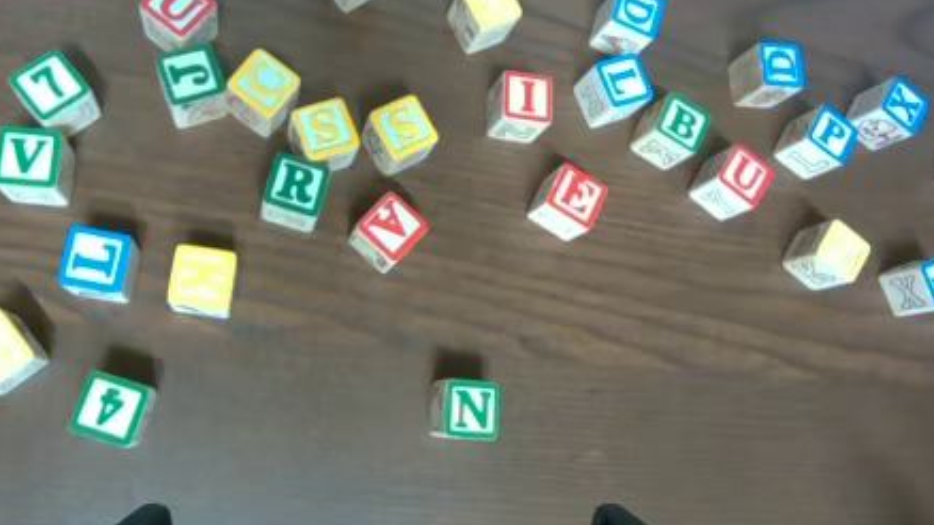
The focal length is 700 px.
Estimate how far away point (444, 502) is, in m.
0.38
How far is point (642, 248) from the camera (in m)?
0.43
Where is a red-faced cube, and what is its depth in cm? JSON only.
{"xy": [570, 199], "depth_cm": 39.3}
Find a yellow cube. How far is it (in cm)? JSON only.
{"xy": [205, 265], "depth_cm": 34.7}
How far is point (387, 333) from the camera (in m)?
0.39
